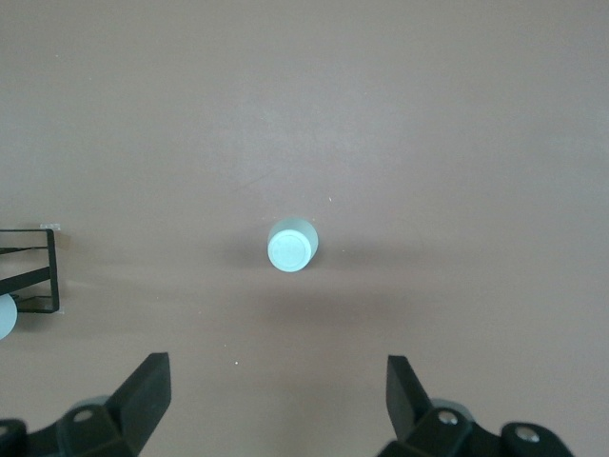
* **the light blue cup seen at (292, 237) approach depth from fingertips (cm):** 31.3
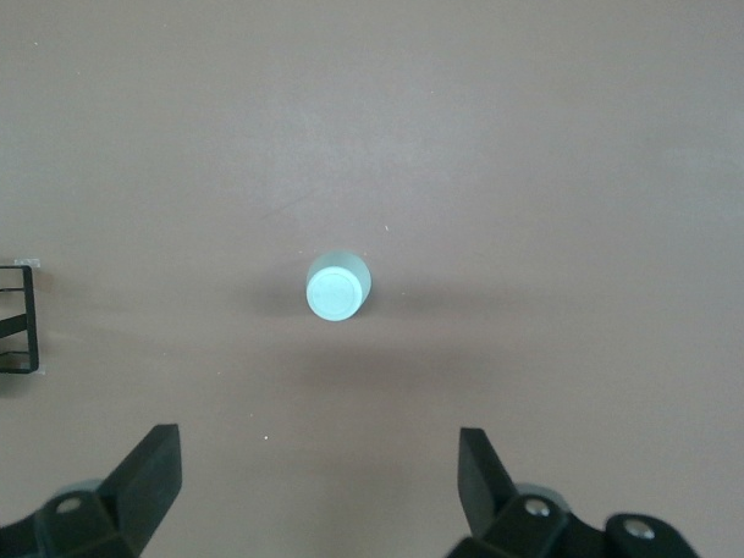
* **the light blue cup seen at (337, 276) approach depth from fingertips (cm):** 31.0
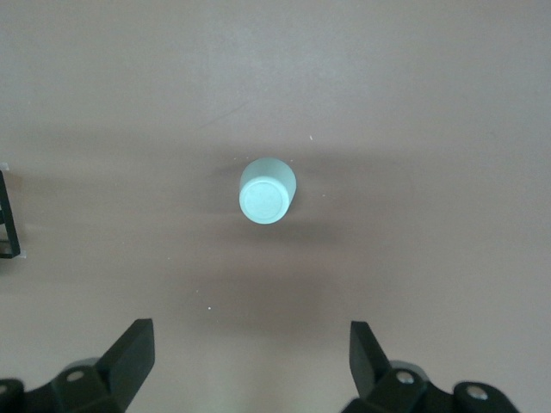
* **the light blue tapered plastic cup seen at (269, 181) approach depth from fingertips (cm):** 21.2
